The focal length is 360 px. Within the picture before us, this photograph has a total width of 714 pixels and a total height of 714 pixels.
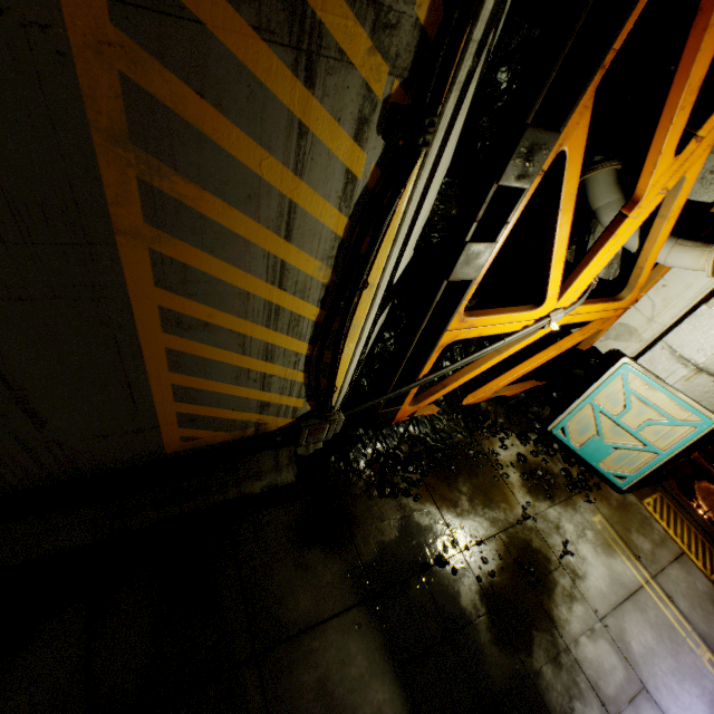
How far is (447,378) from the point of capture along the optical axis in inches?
243

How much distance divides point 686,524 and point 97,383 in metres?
9.50

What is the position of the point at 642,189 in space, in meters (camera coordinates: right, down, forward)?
(3.43, -2.02, 4.30)

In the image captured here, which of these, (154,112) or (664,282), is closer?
(154,112)

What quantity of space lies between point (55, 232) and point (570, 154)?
13.6 ft

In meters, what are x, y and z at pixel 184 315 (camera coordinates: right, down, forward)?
(-1.40, -0.34, 2.89)

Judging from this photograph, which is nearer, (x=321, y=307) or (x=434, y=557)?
(x=321, y=307)

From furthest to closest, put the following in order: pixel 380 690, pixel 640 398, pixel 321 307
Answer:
pixel 640 398 → pixel 380 690 → pixel 321 307

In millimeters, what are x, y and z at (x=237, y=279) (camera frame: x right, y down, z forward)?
(-956, -618, 2846)

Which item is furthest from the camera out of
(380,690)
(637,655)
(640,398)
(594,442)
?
(594,442)

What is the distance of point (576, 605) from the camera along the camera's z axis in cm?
516

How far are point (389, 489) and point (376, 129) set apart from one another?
4.84 m

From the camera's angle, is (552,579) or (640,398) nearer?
(552,579)

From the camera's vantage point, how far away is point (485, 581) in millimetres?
5059

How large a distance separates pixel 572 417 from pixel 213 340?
265 inches

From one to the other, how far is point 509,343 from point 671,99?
3474 mm

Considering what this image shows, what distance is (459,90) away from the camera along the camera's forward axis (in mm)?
2721

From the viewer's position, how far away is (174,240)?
2424 mm

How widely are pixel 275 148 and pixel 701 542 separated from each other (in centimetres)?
916

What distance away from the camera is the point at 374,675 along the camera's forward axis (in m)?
4.05

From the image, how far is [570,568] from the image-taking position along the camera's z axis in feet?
18.1

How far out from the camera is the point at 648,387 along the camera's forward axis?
6.12m

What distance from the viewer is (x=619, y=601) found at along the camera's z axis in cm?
536
